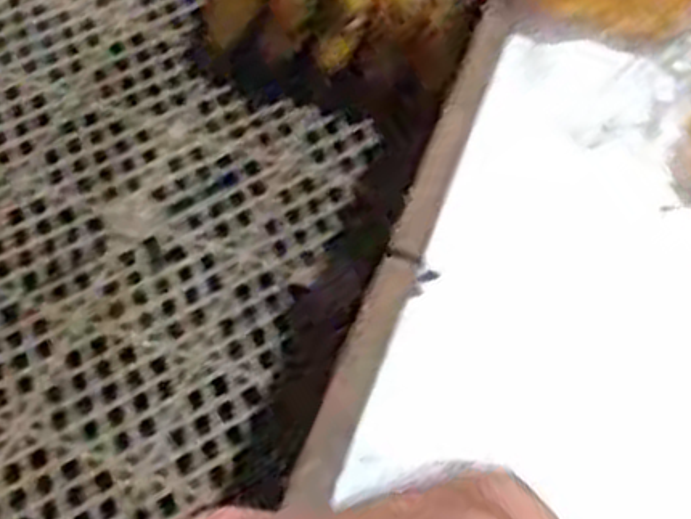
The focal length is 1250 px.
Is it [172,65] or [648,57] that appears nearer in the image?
[648,57]

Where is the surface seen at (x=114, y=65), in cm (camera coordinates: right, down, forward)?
(-17.8, -15.1, 95.3)

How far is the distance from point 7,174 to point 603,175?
47.4 cm

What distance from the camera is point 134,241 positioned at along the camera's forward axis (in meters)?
0.88

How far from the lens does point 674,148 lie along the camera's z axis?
23.64 inches

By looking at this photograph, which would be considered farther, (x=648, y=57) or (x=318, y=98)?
(x=318, y=98)

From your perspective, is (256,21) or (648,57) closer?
(648,57)

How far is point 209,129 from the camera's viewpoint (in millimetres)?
934

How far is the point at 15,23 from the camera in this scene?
951mm

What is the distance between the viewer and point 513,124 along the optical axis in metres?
0.59

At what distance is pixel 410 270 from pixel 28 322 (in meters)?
0.38

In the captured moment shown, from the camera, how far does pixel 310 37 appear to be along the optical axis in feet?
3.02

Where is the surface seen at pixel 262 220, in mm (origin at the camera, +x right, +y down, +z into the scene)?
(-60, -28, 896)

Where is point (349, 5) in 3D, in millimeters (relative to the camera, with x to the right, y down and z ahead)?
(3, -185, 909)

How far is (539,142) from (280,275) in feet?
1.05

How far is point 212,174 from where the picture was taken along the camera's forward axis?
0.91 m

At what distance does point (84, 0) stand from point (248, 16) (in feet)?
0.50

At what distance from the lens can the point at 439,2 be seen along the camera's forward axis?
91.5 centimetres

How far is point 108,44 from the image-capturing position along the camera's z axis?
962mm

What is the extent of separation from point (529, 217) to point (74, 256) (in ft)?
1.31

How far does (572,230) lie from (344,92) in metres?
0.40
